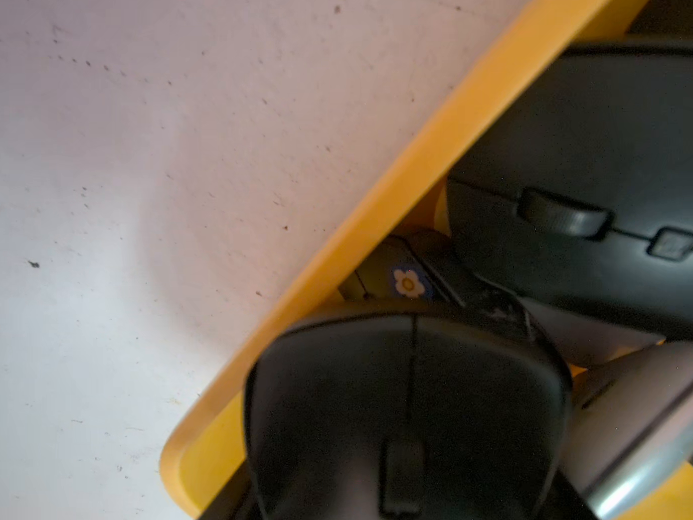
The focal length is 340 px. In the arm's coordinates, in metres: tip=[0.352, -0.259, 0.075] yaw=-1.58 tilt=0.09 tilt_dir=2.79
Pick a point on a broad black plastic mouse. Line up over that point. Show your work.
Broad black plastic mouse: at (663, 196)
Where the gripper would land: (399, 301)
Error right in the image ≈ 0.049 m
Error up in the image ≈ 0.069 m
Image right, in the arm's axes = (cos(yaw), sin(yaw)) = (cos(-1.58), sin(-1.58)) = (-0.009, -1.000)
Image up, in the arm's axes = (-sin(yaw), cos(yaw)) = (1.000, -0.009)
Move = error right × image right + error up × image up = 0.049 × (-0.009, -1.000) + 0.069 × (1.000, -0.009) = (0.069, -0.050) m
New position = tip + move = (0.352, -0.259) + (0.069, -0.050) = (0.421, -0.309) m
Distance to move = √(0.069² + (-0.050)²) = 0.085 m
Lined up already (within 0.02 m)? 0.085 ≥ 0.02, so no
